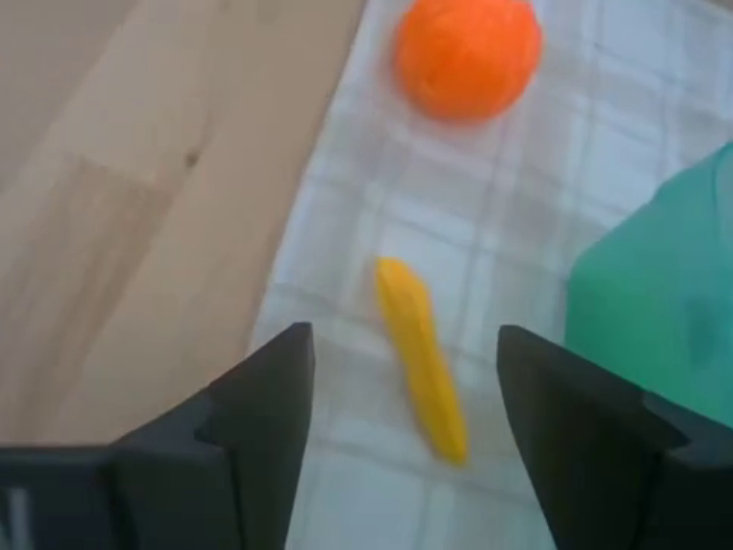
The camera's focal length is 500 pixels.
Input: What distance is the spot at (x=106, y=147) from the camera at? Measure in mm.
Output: 160mm
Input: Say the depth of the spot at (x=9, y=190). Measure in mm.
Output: 148mm
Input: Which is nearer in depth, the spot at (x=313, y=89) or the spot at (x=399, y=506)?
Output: the spot at (x=399, y=506)
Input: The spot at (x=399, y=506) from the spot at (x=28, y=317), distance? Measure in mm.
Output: 122mm
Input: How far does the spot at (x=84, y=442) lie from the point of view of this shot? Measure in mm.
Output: 134mm
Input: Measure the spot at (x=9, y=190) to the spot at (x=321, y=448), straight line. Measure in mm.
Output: 124mm
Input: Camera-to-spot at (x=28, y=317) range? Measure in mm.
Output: 139mm
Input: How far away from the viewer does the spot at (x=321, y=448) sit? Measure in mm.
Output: 146mm
